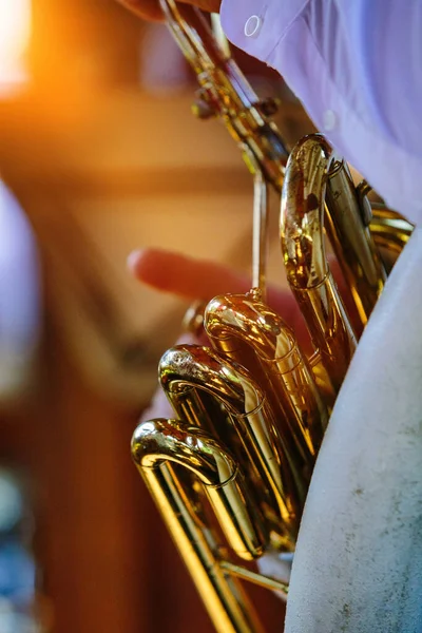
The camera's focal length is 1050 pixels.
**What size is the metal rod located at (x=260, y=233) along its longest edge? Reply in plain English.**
Roughly 68 mm.

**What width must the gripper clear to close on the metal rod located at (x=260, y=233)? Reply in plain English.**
I'd estimate 7 mm.

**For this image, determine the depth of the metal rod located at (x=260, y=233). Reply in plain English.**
The depth is 547 mm.

